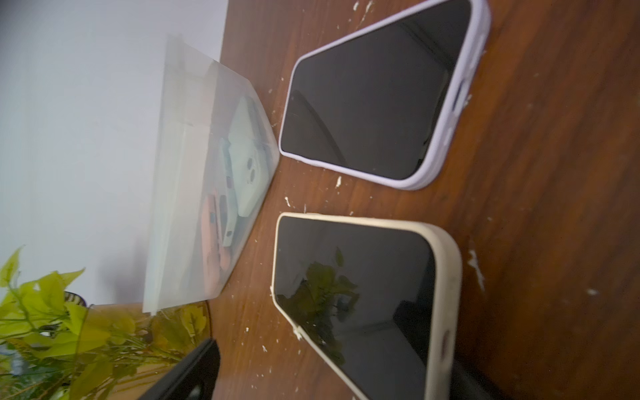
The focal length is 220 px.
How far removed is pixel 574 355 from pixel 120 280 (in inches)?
30.17

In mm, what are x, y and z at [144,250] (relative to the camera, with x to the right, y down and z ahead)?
(-447, 89, 570)

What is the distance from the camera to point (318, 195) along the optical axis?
0.531 ft

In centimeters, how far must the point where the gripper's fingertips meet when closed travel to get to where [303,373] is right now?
8.7

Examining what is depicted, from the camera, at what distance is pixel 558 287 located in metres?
0.067

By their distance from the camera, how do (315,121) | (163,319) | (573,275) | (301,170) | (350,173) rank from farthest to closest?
(163,319)
(301,170)
(315,121)
(350,173)
(573,275)

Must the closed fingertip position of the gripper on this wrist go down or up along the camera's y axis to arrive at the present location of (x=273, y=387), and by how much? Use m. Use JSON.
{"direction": "down", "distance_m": 0.088}

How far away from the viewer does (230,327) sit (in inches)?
11.12

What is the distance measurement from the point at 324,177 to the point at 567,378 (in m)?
0.134

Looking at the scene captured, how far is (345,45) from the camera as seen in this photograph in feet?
0.454

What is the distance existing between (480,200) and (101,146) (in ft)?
2.134

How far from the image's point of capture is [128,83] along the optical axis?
0.457 metres

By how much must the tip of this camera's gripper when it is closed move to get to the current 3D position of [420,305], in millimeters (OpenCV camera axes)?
(37, -19, -13)

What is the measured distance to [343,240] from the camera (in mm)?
118

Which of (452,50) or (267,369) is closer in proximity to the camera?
(452,50)

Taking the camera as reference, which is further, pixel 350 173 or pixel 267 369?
pixel 267 369

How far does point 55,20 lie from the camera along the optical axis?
1.245ft

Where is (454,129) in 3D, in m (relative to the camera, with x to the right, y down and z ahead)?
(0.056, -0.032, 0.092)

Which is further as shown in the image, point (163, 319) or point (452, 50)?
point (163, 319)

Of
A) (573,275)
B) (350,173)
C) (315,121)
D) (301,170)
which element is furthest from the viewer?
(301,170)

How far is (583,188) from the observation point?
6.4cm

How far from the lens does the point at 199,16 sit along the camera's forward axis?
484 mm

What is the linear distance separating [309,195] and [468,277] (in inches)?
4.46

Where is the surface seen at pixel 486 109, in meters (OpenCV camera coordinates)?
(0.063, -0.037, 0.085)

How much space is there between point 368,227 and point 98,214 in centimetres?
64.6

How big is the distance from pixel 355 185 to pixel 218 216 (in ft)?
0.563

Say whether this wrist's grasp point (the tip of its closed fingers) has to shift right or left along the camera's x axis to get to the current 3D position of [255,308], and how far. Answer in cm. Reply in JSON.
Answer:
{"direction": "left", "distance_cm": 6.6}
